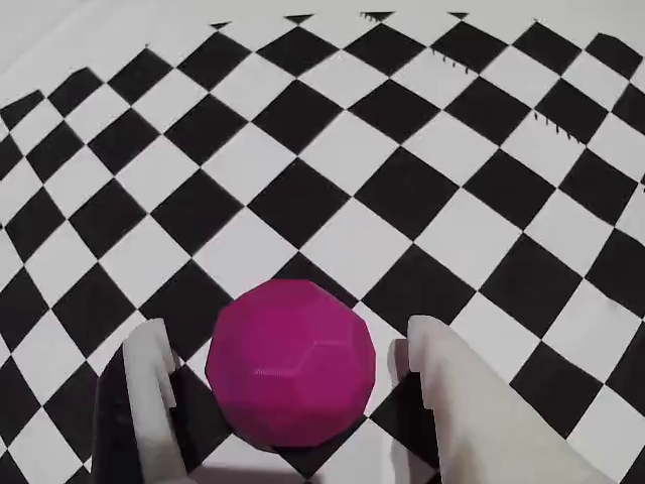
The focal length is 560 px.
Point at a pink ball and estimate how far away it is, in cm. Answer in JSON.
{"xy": [292, 362], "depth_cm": 9.2}
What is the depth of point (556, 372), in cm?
12.1
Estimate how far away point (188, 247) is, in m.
0.139
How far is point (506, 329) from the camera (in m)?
0.126
